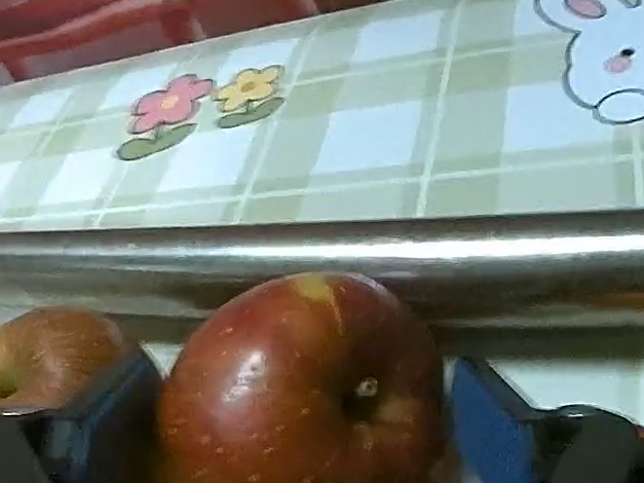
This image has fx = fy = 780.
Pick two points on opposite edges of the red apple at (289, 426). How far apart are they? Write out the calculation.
Real span ≈ 4.9 cm
Edges: (158, 426), (445, 426)
Apparent span = 445 − 158 = 287 px
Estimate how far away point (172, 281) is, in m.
0.219
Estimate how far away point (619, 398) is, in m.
0.163
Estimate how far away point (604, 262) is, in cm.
16.0
